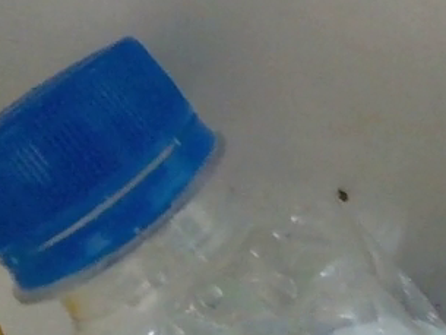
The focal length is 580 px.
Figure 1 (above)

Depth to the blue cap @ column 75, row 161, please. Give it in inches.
About 2.4 in.
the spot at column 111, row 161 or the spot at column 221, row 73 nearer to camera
The spot at column 111, row 161.
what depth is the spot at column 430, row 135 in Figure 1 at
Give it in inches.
About 3.9 in.
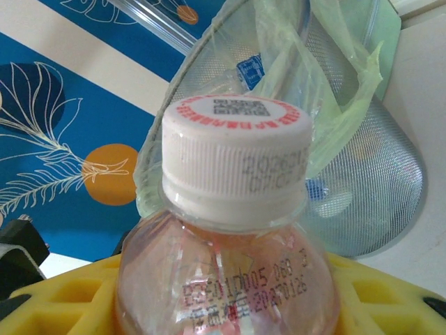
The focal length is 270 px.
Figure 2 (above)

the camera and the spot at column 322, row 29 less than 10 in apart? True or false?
True.
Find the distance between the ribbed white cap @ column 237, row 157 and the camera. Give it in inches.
About 2.3 in.
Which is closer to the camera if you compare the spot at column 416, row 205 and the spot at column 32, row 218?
The spot at column 416, row 205.
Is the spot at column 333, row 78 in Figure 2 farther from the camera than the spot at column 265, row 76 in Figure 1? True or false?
True.
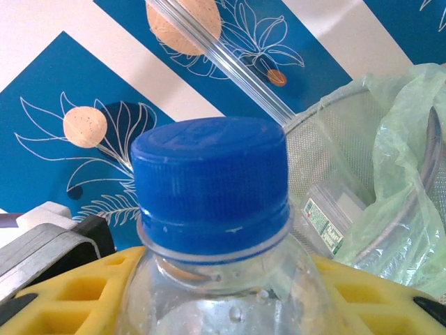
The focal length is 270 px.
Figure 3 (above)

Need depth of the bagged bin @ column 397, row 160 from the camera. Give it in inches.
About 7.4 in.
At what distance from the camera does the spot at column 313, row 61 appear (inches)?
About 24.6 in.
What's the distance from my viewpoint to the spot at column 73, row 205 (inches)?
About 25.8 in.
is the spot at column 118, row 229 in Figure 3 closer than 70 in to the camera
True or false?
True.
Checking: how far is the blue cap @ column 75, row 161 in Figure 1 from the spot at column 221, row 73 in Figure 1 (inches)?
About 1.5 in.
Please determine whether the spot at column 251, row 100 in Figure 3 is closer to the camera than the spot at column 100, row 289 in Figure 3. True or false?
False.
